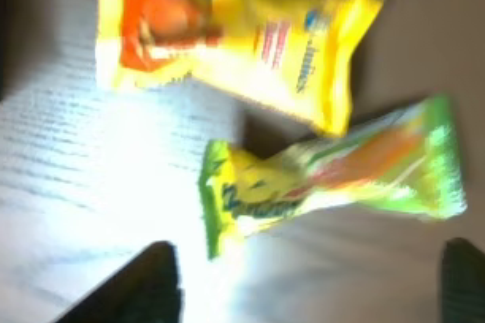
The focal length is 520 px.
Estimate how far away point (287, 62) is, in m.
0.223
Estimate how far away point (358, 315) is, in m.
0.281
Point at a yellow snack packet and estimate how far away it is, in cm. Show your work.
Position in the image: (263, 40)
Edges: (98, 15), (349, 61)
Size in pixels = sqrt((349 - 98)^2 + (61 - 15)^2) = 255 px
Real size: about 11.3 cm
Depth = focal length * real size / size in pixels = 520 * 11.3 / 255 = 23.0 cm
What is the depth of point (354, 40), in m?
0.230
